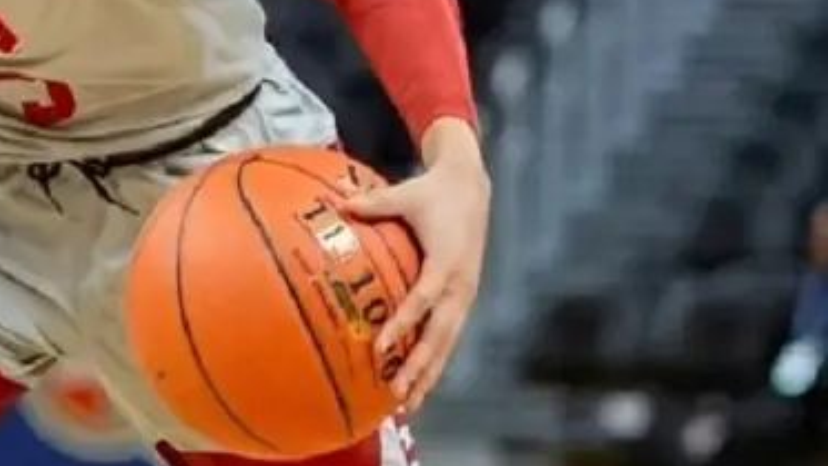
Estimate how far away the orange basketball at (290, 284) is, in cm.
380.3
